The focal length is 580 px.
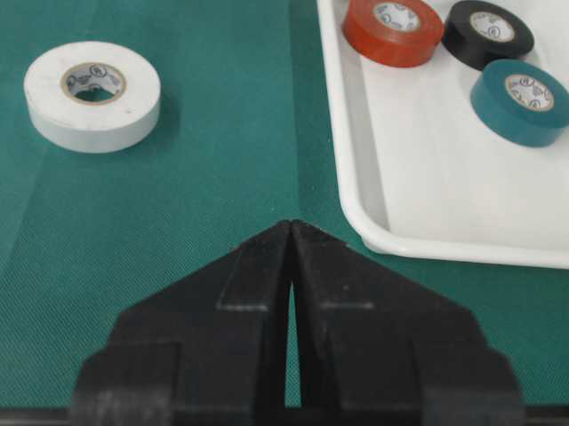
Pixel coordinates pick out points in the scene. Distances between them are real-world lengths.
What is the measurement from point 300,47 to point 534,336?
24.9 cm

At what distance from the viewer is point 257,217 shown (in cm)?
32.3

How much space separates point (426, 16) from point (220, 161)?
211 mm

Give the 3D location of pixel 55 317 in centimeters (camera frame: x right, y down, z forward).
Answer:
(-10.4, 4.5, 26.8)

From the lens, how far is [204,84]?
0.377m

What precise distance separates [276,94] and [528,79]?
18.9 cm

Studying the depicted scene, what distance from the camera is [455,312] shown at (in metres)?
0.086

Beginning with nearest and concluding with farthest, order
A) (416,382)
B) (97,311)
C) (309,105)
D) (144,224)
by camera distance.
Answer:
(416,382) < (97,311) < (144,224) < (309,105)

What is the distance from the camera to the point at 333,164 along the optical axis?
35.8cm

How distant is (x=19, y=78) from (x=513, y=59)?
0.345 metres

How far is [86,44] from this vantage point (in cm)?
34.6

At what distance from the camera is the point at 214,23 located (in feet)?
1.362

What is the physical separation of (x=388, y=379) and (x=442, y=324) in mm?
15

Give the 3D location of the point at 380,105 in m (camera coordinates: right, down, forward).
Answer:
(0.069, -0.080, 0.400)

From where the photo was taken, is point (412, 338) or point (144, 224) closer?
point (412, 338)

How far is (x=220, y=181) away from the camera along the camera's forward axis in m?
0.333

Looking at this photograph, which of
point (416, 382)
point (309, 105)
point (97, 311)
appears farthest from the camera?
point (309, 105)

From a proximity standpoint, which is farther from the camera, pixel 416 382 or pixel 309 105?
pixel 309 105

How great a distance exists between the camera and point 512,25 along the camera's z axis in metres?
0.468

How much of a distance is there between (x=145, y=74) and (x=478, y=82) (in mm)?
234

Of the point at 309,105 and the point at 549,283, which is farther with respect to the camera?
the point at 309,105

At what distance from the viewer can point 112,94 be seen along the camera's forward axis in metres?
0.351

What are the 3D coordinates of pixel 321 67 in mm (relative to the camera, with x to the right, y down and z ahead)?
(29, -110, 411)
